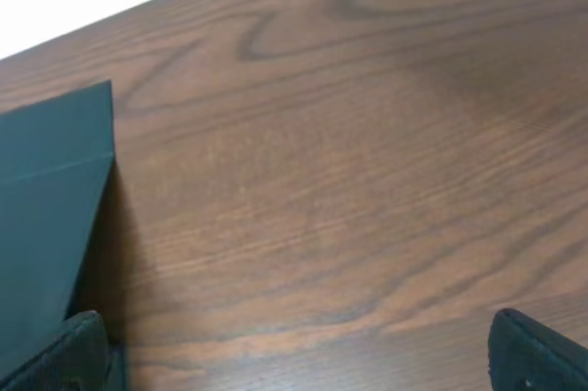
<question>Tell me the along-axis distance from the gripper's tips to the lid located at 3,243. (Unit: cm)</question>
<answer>About 23.7 cm, forward only.</answer>
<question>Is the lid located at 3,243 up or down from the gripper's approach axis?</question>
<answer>Go down.</answer>
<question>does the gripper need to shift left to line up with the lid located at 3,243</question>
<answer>yes</answer>
